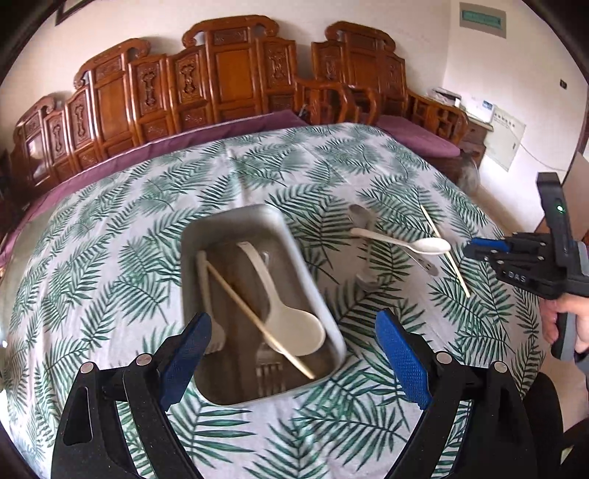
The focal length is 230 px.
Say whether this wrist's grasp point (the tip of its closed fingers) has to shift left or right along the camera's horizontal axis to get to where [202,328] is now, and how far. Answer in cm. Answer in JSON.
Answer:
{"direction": "left", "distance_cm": 4.6}

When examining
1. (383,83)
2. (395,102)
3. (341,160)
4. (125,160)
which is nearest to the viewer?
(341,160)

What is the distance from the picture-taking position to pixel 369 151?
515 mm

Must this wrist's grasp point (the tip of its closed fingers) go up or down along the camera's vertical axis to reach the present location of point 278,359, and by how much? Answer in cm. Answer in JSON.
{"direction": "down", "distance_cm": 7.0}

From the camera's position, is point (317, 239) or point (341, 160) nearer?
point (317, 239)

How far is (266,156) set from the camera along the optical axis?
1.554 feet

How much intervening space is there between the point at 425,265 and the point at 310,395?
8.88 inches

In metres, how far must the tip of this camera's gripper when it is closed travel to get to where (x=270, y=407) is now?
0.116

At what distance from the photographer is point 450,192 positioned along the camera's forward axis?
415mm

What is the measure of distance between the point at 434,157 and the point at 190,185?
41.29 inches

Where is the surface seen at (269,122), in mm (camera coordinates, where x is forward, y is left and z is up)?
(957, 117, 616)

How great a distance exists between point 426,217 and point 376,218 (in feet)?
0.338

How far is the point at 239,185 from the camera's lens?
1.286ft

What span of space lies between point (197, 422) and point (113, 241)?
32.2cm

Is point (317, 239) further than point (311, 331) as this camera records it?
Yes

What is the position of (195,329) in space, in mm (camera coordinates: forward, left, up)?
(95, 46, -37)

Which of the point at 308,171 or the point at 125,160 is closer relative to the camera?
the point at 308,171

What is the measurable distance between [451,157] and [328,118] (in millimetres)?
688

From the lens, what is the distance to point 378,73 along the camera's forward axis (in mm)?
1051

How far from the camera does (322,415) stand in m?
0.164

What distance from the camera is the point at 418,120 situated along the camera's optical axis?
3.796ft

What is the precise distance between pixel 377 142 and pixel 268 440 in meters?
0.684

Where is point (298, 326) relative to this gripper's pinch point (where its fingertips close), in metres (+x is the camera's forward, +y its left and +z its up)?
(0.072, -0.004, -0.035)

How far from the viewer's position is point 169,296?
0.242 meters

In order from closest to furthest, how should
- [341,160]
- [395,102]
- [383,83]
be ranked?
[341,160]
[383,83]
[395,102]

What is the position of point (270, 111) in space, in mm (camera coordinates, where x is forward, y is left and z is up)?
(1068, 132, 760)

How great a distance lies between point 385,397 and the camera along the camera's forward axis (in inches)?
6.78
